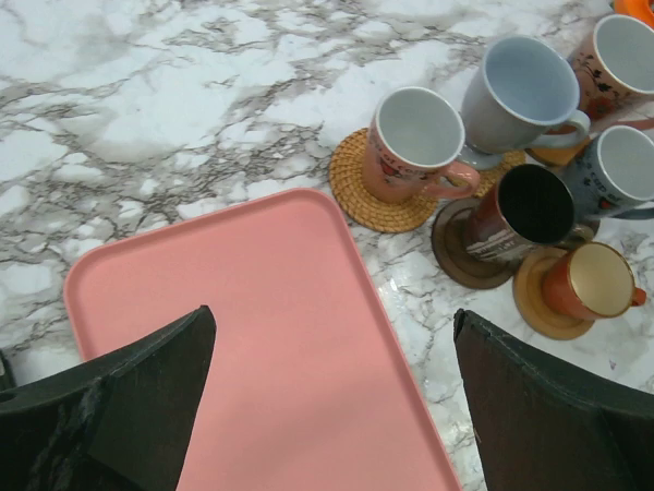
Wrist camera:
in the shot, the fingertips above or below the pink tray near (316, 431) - Above.
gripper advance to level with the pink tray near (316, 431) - 31 mm.
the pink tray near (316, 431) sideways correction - Left 20 mm.
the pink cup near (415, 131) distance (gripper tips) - 238 mm.
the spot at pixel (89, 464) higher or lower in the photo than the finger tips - Lower.
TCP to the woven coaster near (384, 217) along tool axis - 199 mm.
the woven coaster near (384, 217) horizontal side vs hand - Right.
